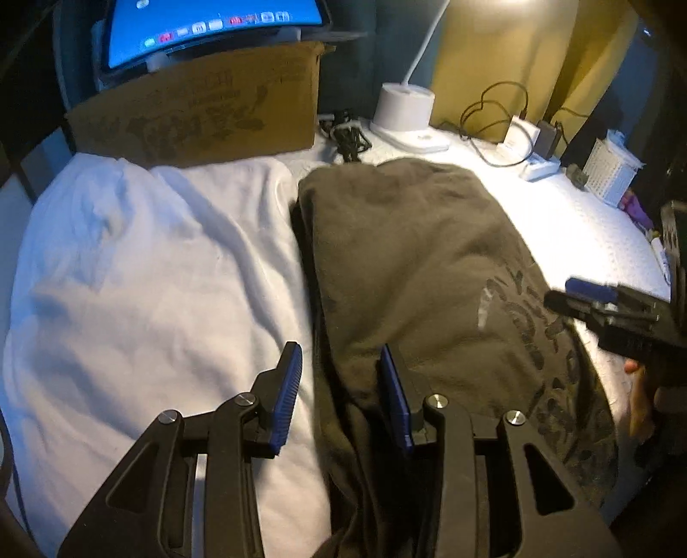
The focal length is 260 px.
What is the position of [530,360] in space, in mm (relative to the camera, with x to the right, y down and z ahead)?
(110, 44, 120)

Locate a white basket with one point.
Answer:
(609,168)

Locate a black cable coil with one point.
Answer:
(348,137)

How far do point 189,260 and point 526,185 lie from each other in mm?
426

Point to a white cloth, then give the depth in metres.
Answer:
[150,279], 0.122 metres

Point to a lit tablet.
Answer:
[206, 21]

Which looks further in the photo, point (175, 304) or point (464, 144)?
point (464, 144)

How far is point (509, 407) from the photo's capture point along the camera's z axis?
0.106m

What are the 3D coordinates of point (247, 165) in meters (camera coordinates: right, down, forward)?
(-0.075, -0.096, 0.188)

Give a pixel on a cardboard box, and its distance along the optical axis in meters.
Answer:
[206, 112], 0.188 meters

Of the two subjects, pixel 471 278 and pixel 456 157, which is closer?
pixel 471 278

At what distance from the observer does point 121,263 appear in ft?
0.375

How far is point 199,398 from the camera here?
0.336 ft

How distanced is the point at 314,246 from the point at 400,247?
0.055 meters

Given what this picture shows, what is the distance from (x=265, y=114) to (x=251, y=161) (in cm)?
7.7

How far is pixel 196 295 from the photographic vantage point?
132mm

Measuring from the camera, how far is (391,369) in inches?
3.82

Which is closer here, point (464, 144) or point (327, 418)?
point (327, 418)

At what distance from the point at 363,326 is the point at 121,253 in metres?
0.148

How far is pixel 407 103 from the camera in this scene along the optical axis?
280 mm

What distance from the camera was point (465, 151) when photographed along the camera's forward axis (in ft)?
1.102

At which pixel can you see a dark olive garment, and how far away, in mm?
[429,266], 158 mm

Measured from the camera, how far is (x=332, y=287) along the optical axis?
132mm
